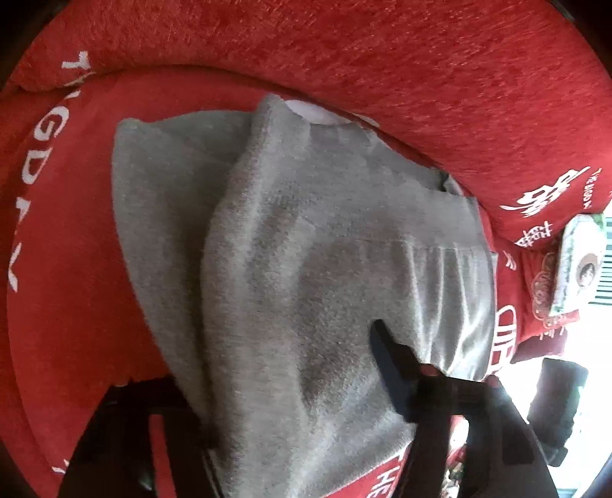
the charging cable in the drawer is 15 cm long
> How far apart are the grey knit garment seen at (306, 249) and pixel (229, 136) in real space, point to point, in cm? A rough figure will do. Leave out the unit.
8
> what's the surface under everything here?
A red fabric surface with white printed lettering and designs.
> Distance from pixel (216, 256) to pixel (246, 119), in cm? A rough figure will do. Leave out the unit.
9
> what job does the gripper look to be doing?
Handling or folding grey fabric
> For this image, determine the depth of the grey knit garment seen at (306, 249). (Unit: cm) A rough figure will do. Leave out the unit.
12
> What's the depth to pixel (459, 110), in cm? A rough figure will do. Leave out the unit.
12
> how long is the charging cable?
15 cm
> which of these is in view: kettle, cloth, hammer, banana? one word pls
Cloth
